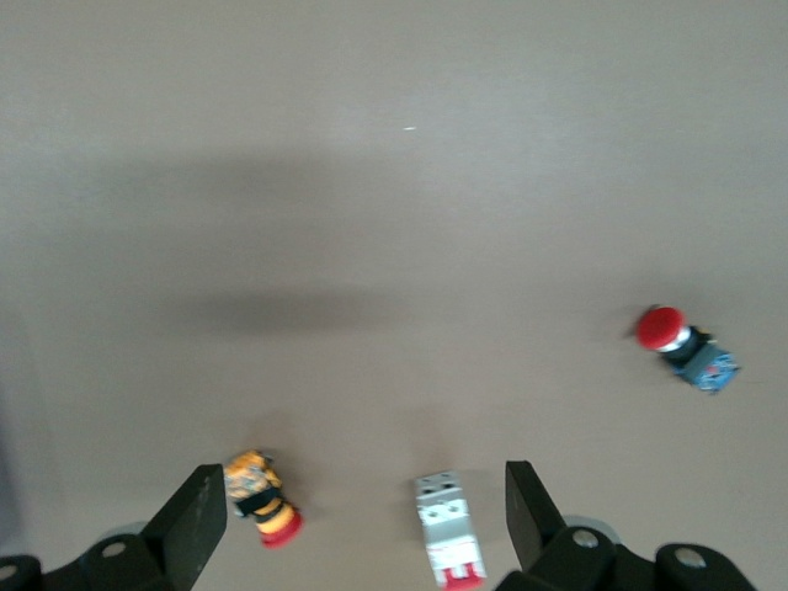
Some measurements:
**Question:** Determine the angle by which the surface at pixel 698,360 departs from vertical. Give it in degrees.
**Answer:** 77°

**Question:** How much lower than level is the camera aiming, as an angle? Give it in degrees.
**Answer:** 74°

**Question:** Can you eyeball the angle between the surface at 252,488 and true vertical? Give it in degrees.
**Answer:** 79°

